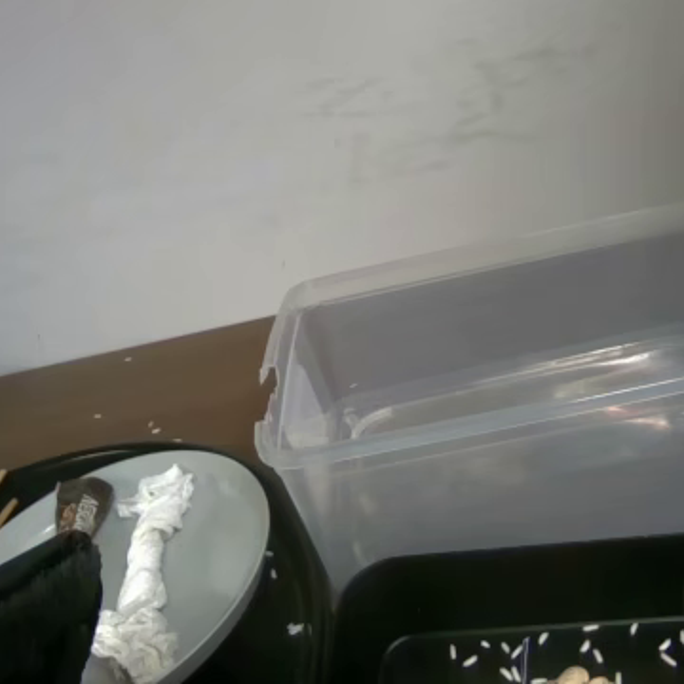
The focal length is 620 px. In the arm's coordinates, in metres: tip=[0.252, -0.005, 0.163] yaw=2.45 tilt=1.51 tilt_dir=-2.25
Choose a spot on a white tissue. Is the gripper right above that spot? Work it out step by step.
White tissue: at (149, 542)
Going straight down, the gripper lands: below the image
Offset right in the image ≈ -0.176 m
Offset up in the image ≈ 0.186 m
Image right, in the arm's axes = (cos(yaw), sin(yaw)) = (cos(2.45), sin(2.45)) = (-0.770, 0.638)
Image up, in the arm's axes = (-sin(yaw), cos(yaw)) = (-0.638, -0.770)
Move = offset right × image right + offset up × image up = -0.176 × (-0.770, 0.638) + 0.186 × (-0.638, -0.770) = (0.017, -0.256) m
New position = tip + move = (0.252, -0.005) + (0.017, -0.256) = (0.269, -0.261) m
Distance to move = √(0.017² + (-0.256)²) = 0.257 m
Lined up (within 0.02 m)? 0.257 ≥ 0.02, so no
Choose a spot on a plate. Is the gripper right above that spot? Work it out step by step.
Plate: at (225, 523)
Going straight down, the gripper lands: below the image
Offset right in the image ≈ -0.139 m
Offset up in the image ≈ 0.206 m
Image right, in the arm's axes = (cos(yaw), sin(yaw)) = (cos(2.45), sin(2.45)) = (-0.770, 0.638)
Image up, in the arm's axes = (-sin(yaw), cos(yaw)) = (-0.638, -0.770)
Move = offset right × image right + offset up × image up = -0.139 × (-0.770, 0.638) + 0.206 × (-0.638, -0.770) = (-0.024, -0.247) m
New position = tip + move = (0.252, -0.005) + (-0.024, -0.247) = (0.228, -0.252) m
Distance to move = √((-0.024)² + (-0.247)²) = 0.248 m
Lined up (within 0.02 m)? 0.248 ≥ 0.02, so no
